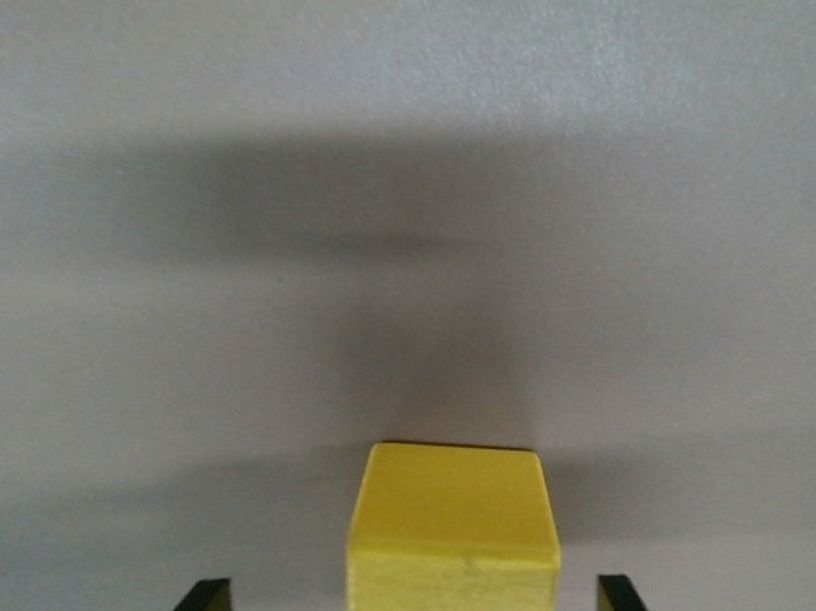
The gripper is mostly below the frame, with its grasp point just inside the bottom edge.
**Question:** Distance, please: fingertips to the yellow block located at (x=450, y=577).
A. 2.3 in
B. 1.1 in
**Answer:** B.

